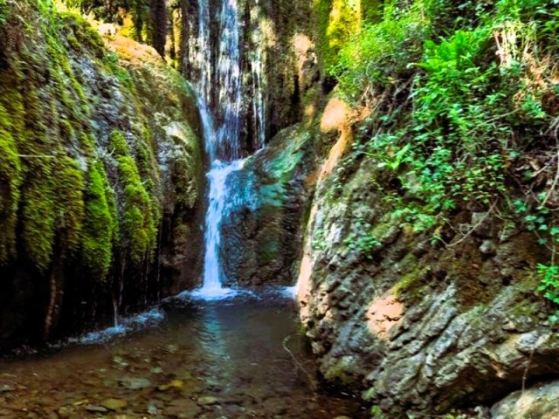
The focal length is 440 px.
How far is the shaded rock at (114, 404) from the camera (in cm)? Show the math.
Opposite edges: (101, 403), (126, 405)
Real size ≈ 21.8 cm
Apparent size = √((126 − 101)² + (405 − 403)²) = 25 px
Distance = focal length × real size ÷ apparent size = 440 × 21.8 ÷ 25 = 383.7 cm
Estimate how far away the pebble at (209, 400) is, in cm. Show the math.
Opposite edges: (197, 400), (219, 400)
Real size ≈ 19.6 cm
Apparent size = 219 − 197 = 22 px
Distance = focal length × real size ÷ apparent size = 440 × 19.6 ÷ 22 = 392.0 cm
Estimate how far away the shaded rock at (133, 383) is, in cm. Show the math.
Opposite edges: (119, 383), (150, 383)
Real size ≈ 29.6 cm
Apparent size = 150 − 119 = 31 px
Distance = focal length × real size ÷ apparent size = 440 × 29.6 ÷ 31 = 420.1 cm
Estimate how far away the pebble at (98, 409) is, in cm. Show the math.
Opposite edges: (84, 407), (108, 410)
Real size ≈ 19.5 cm
Apparent size = √((108 − 84)² + (410 − 407)²) = 24 px
Distance = focal length × real size ÷ apparent size = 440 × 19.5 ÷ 24 = 357.5 cm
